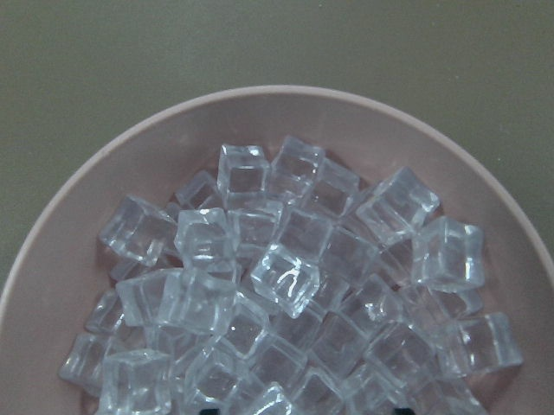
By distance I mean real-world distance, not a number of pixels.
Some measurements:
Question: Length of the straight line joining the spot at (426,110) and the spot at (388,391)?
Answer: 0.171 m

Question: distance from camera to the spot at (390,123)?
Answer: 0.152 m

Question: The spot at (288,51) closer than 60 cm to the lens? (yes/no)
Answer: yes

